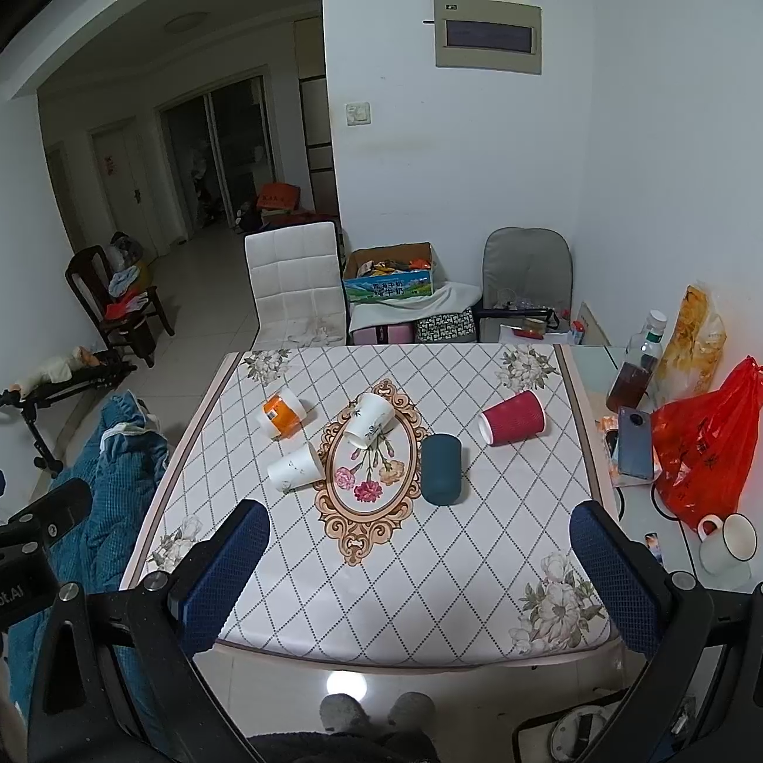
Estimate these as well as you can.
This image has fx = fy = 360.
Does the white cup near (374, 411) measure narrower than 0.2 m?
Yes
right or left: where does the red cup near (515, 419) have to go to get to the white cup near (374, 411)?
Left
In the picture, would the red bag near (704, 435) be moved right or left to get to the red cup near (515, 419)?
Left
